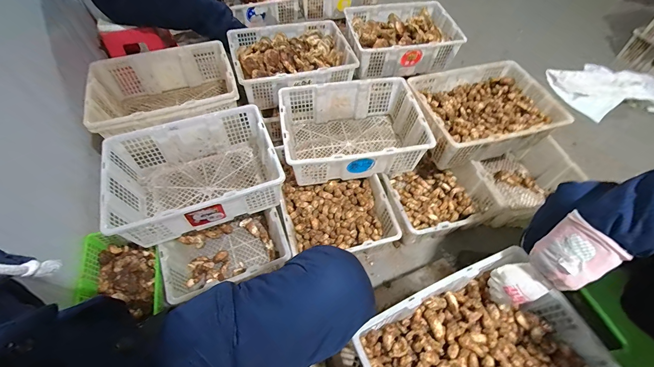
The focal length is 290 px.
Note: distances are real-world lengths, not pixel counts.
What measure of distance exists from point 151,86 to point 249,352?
3.829 ft

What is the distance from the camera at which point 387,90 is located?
46.01 inches

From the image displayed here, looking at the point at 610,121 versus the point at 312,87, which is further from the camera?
the point at 610,121

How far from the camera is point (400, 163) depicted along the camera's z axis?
3.303ft

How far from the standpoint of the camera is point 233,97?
103.9cm

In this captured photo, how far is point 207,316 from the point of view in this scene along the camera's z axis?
478mm

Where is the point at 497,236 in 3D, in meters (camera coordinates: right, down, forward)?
(0.665, 0.207, 1.125)

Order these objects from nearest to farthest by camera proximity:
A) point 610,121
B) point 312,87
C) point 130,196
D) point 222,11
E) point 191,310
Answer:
point 191,310 → point 130,196 → point 312,87 → point 222,11 → point 610,121

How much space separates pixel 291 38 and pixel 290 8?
35.9cm

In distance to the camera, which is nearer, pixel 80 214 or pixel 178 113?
pixel 178 113

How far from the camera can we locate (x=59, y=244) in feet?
3.612

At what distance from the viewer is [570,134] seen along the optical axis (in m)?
1.546

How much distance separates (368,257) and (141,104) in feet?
3.727

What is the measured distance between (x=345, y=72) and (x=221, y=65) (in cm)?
56.4

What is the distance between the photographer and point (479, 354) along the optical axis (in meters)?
0.640

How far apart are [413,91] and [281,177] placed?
2.039 feet

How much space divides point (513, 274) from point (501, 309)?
4.97 inches

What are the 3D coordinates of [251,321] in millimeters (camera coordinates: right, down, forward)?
(-127, 232, 483)

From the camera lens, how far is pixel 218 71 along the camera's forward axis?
1.313 meters

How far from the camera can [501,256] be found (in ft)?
2.320

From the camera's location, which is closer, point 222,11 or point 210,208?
point 210,208

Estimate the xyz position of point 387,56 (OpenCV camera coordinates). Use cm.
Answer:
(26.9, -56.3, 126.9)

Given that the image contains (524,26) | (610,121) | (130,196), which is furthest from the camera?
(524,26)
